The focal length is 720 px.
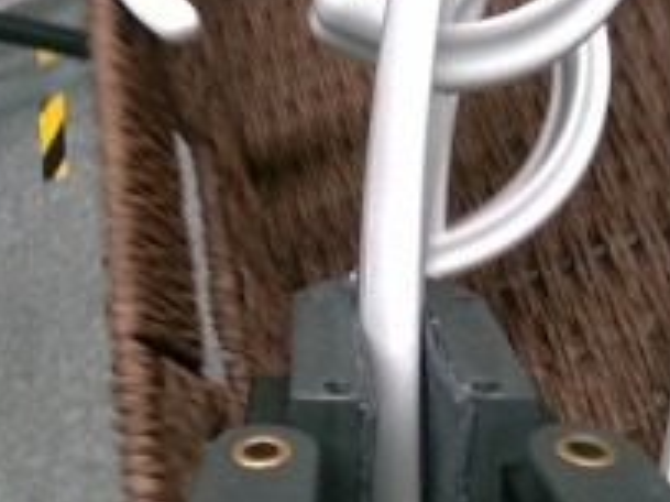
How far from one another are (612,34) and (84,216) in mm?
972

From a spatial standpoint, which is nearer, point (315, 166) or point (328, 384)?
point (328, 384)

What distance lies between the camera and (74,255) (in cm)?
107.4

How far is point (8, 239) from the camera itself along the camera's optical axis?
3.696ft

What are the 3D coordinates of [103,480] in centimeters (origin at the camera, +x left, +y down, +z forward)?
(29.7, 29.5, 89.3)

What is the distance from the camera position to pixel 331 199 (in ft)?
0.86

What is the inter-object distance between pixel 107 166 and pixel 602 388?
15.2 centimetres

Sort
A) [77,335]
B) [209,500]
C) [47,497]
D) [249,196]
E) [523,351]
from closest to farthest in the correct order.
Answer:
[209,500]
[523,351]
[249,196]
[47,497]
[77,335]

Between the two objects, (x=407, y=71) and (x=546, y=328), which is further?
(x=546, y=328)

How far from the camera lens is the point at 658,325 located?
0.700 ft

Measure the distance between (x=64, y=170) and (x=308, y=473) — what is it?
1.19 meters

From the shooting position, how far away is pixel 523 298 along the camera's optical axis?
0.752ft

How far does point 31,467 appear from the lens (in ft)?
3.04

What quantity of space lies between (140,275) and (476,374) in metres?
0.07

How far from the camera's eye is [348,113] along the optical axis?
0.28 meters

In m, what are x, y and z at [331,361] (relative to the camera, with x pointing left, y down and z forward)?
(0.000, 0.013, 0.086)

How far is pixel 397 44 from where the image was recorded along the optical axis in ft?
0.34
